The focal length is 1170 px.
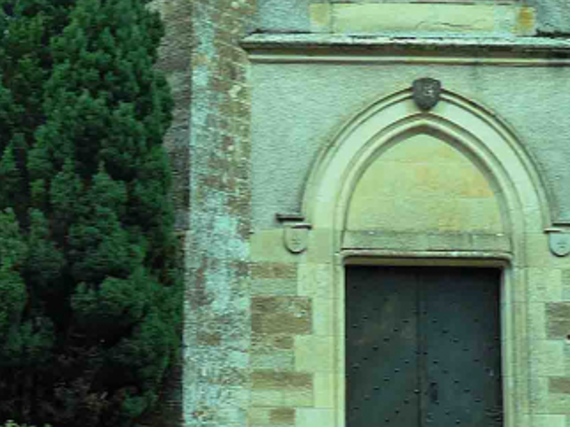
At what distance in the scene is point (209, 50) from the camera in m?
9.41

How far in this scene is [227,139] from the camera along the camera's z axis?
9.43 meters

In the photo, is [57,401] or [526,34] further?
[526,34]

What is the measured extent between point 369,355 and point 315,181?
1.48 meters

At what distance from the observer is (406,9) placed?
998 cm

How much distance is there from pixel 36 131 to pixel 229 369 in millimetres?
2416

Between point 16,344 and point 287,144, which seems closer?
point 16,344

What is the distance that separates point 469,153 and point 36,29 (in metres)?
3.70

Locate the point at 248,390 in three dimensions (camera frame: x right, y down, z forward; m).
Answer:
(-0.28, 1.38, 9.12)

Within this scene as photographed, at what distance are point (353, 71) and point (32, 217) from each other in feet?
10.7

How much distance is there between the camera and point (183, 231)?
9018mm

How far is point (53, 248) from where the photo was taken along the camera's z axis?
776 cm

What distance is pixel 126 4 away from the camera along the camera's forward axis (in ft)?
27.7

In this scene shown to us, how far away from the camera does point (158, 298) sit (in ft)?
26.9

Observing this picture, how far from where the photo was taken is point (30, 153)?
7908 mm

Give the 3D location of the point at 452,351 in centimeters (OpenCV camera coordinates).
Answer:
(136, 113, 962)

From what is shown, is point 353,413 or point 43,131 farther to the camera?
point 353,413

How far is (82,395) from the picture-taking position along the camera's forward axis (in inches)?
312

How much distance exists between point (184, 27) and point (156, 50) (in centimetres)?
50

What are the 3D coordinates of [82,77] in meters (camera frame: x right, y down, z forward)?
(-1.40, -0.94, 8.05)

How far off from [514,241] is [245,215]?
7.21 ft
